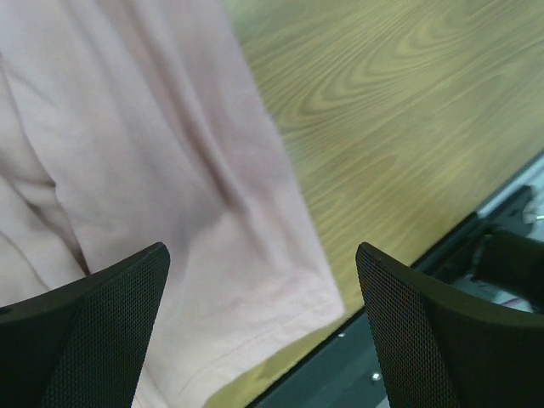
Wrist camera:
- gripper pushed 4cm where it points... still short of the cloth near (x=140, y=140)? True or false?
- true
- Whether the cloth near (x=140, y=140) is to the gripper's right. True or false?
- false
